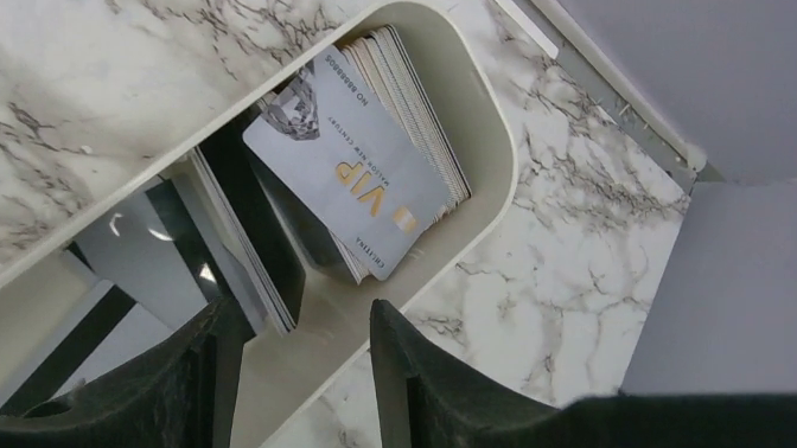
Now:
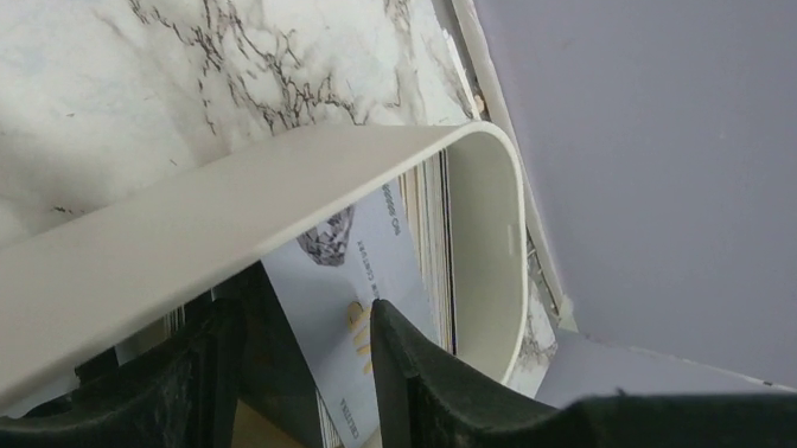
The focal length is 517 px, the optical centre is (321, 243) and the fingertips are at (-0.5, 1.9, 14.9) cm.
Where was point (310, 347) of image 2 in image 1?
[310, 198]
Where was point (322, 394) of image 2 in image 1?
[335, 234]
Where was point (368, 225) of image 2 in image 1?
[333, 103]
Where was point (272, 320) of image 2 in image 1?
[267, 180]
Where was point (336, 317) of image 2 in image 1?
[327, 175]
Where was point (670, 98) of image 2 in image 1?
out of view
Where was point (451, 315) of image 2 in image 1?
[454, 165]
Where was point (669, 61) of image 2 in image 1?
out of view
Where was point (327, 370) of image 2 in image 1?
[334, 214]
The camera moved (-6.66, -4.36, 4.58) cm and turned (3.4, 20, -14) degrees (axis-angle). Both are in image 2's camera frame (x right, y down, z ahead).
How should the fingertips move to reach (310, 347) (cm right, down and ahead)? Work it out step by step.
Same point in image 1: (310, 198)
Lens distortion: small
Corrected for the turn = (310, 198) rotated by (-3.4, -20, 14) degrees = (131, 202)
Shift in x = 131 - 310 = -179 px
Pixels from centre = 131 - 321 = -190 px
Depth = (focal length * move right - pixels from centre * move ahead) / shift = (517 * (-6.66) - (-190) * 4.58) / (-179) = (-3443.22 - (-870.2)) / (-179) = -2573.02 / (-179) = 14.4 cm
Right of the camera = (x - centre x) * depth / focal length = (310 - 321) * 14.4 / 517 = -0.3 cm
Down from the camera = (y - centre y) * depth / focal length = (347 - 243) * 14.4 / 517 = 2.9 cm
From the fingertips = (right, down, depth) - fingertips = (-0.3, 2.9, 14.4) - (-0.5, 1.9, 14.9) = (0.2, 1.0, -0.5) cm
Would the fingertips close on that exact spot? yes
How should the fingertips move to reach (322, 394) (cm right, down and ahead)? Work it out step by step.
Same point in image 1: (335, 234)
Lens distortion: small
Corrected for the turn = (335, 234) rotated by (-3.4, -20, 14) degrees = (148, 246)
Shift in x = 148 - 322 = -174 px
Pixels from centre = 148 - 321 = -173 px
Depth = (focal length * move right - pixels from centre * move ahead) / shift = (517 * (-6.66) - (-173) * 4.58) / (-174) = (-3443.22 - (-792.34)) / (-174) = -2650.88 / (-174) = 15.2 cm
Right of the camera = (x - centre x) * depth / focal length = (322 - 321) * 15.2 / 517 = 0.0 cm
Down from the camera = (y - centre y) * depth / focal length = (394 - 243) * 15.2 / 517 = 4.4 cm
From the fingertips = (right, down, depth) - fingertips = (0.0, 4.4, 15.2) - (-0.5, 1.9, 14.9) = (0.5, 2.5, 0.3) cm
Would the fingertips close on that exact spot? no
